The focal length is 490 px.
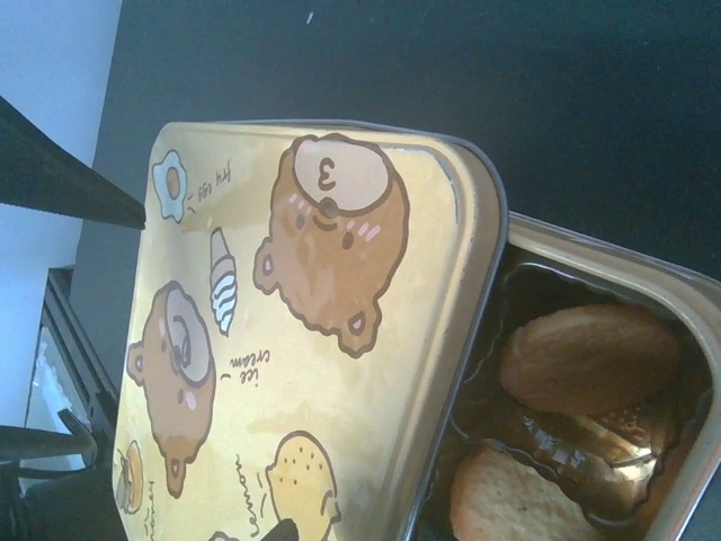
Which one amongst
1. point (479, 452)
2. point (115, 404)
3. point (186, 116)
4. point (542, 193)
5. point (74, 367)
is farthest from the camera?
point (74, 367)

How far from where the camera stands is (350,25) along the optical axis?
217 millimetres

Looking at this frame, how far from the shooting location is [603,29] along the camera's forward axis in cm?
14.4

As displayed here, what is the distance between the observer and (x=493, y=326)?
0.384 feet

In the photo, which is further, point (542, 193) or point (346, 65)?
point (346, 65)

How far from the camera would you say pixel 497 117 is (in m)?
0.17

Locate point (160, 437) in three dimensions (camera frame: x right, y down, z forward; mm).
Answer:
(-84, 70, 201)

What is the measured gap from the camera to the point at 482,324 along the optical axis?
4.60 inches

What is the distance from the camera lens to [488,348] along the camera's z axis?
0.390ft

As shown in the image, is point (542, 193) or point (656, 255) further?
point (542, 193)

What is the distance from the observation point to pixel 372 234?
11.5 centimetres

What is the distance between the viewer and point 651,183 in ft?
0.44

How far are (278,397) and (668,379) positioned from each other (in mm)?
97

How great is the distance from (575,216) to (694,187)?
0.101 feet

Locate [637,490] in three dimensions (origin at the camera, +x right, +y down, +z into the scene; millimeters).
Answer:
(59, 47, 105)

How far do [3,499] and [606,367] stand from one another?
346mm

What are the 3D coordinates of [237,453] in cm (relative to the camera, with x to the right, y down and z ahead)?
(-3.9, 5.8, 15.3)

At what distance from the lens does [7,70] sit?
0.44 m

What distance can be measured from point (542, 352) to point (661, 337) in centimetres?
2.4

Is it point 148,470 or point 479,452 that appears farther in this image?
point 148,470

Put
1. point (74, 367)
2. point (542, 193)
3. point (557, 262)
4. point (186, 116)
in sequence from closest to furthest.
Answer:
point (557, 262) < point (542, 193) < point (186, 116) < point (74, 367)

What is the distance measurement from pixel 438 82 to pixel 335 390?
0.12 meters

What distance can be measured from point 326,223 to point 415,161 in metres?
0.03
